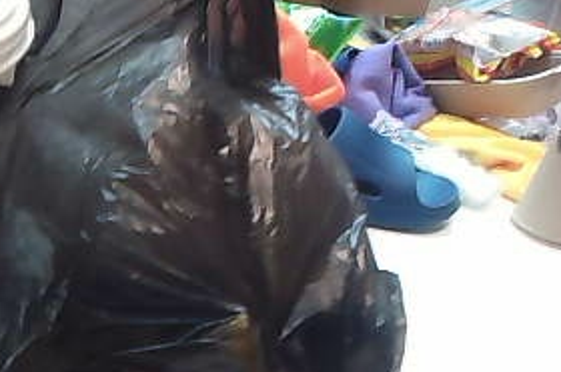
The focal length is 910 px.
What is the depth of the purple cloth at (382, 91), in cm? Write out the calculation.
Real size: about 9.0 cm
Edge pixels: (359, 55), (401, 121)
Apparent size = sqrt((401 - 359)^2 + (121 - 55)^2) = 78 px
Distance = focal length * real size / apparent size = 910 * 9.0 / 78 = 105.0 cm
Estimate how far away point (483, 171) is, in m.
0.955
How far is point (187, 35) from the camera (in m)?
0.483
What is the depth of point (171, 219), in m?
0.430
